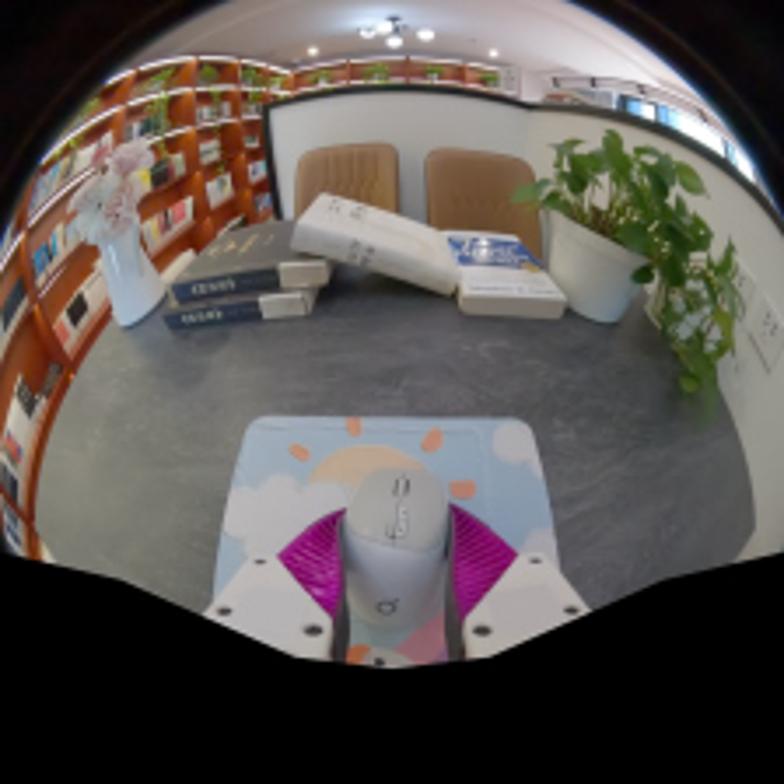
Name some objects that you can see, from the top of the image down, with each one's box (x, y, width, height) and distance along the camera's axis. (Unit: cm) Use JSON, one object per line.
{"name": "brown leather chair", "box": [294, 144, 105, 73], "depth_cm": 95.8}
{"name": "brown leather chair", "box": [424, 147, 118, 112], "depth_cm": 79.5}
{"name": "thick white book", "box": [290, 192, 168, 102], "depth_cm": 31.9}
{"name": "dark gray book", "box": [168, 220, 164, 84], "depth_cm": 34.6}
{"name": "thick white book", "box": [444, 231, 123, 87], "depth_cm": 36.8}
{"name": "dark gray book", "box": [161, 287, 157, 42], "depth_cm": 34.7}

